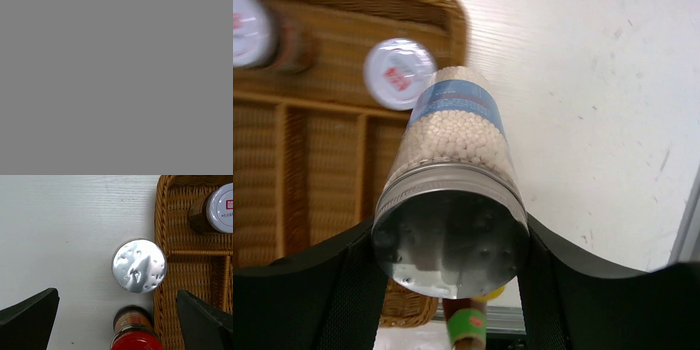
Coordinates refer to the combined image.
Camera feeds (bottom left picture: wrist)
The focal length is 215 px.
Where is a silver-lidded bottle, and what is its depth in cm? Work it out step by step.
Pixel: (138, 266)
Opposite edges: (111, 266), (166, 266)
Span in pixels = 166 - 111 = 55 px
Physical span ~ 5.7 cm
Depth = focal length * physical span / span in pixels = 215 * 5.7 / 55 = 22.3 cm
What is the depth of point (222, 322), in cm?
8.6
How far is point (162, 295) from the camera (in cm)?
31.5
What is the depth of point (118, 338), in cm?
25.1
